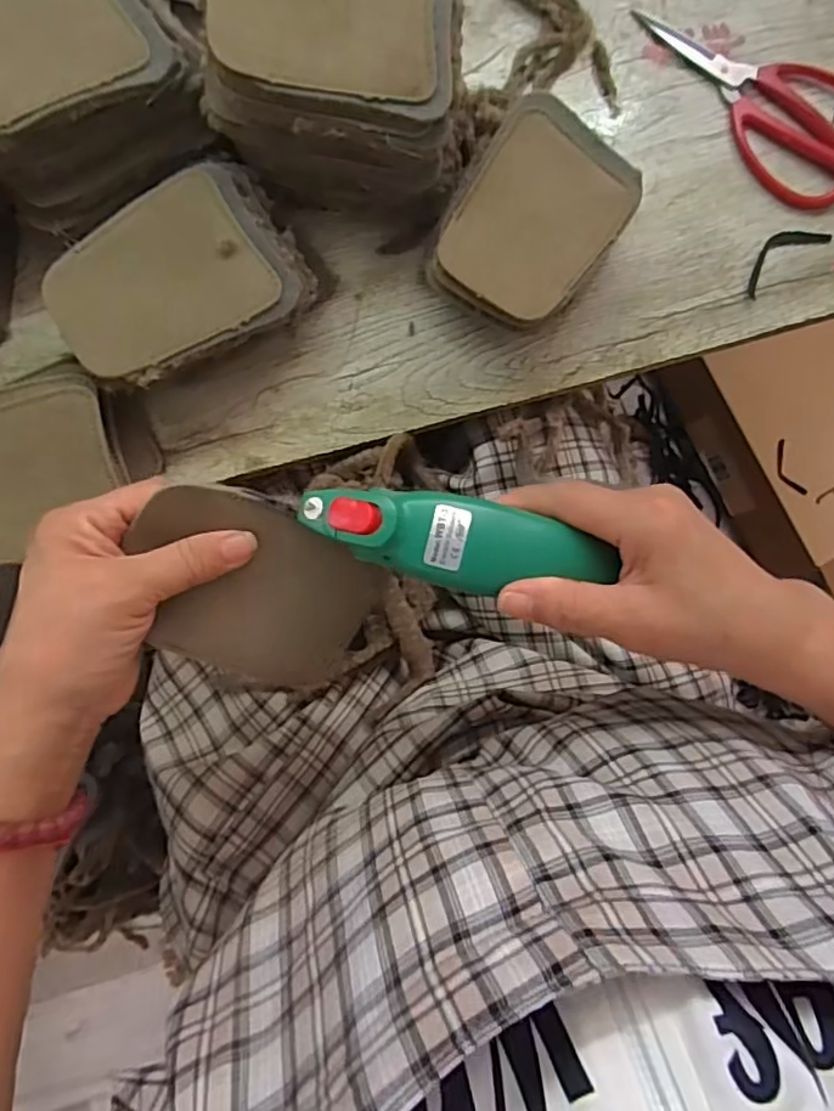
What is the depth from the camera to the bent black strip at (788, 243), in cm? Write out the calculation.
Edge pixels: (747, 297), (831, 234)
Real size across the line of sight ≈ 7.2 cm
Size in pixels = √((831 - 747)² + (297 - 234)²) = 105 px
Focal length ≈ 690 px
Depth = focal length · real size / size in pixels = 690 · 7.2 / 105 = 47.3 cm
